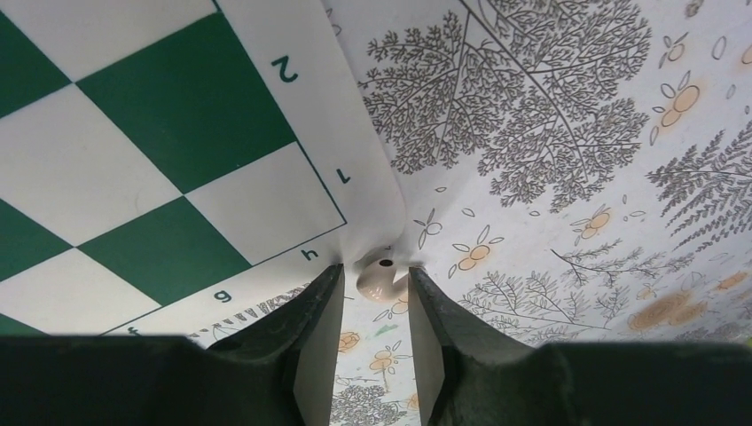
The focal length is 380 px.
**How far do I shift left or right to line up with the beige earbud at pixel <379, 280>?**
0.3 cm right.

